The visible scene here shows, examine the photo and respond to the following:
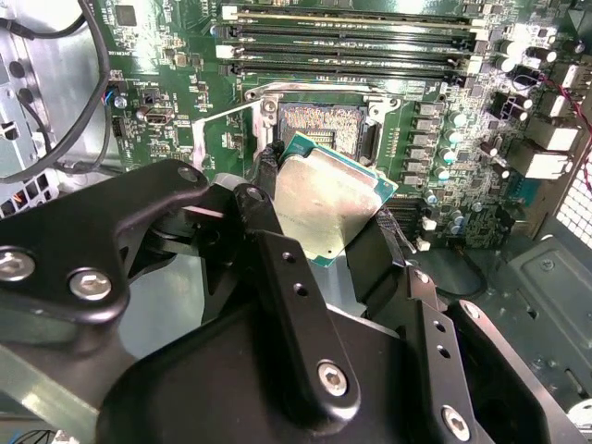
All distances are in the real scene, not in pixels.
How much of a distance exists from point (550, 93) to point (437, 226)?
0.118 meters

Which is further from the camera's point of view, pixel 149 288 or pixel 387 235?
pixel 149 288

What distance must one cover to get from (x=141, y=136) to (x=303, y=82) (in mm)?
119

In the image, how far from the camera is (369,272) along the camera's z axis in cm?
13.0

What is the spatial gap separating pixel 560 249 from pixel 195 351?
0.258 m

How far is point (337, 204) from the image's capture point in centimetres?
14.1

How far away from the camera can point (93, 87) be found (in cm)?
24.9

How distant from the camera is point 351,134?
25.3 cm

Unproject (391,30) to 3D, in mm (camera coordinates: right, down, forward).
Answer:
(58, -114, 218)

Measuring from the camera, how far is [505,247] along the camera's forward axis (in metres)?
0.295

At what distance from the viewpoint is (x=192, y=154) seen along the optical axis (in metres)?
0.262

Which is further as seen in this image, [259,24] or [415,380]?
[259,24]

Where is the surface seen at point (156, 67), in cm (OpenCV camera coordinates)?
(-8.8, -9.7, 23.1)

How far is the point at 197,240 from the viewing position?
0.112 m

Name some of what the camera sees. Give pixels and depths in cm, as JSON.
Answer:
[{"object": "cpu", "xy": [326, 203], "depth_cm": 14.1}, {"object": "green motherboard", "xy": [167, 55], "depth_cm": 22.7}]

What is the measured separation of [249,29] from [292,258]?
17.7 cm

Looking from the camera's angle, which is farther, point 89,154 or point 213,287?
point 89,154

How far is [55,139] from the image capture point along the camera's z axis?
0.882 feet
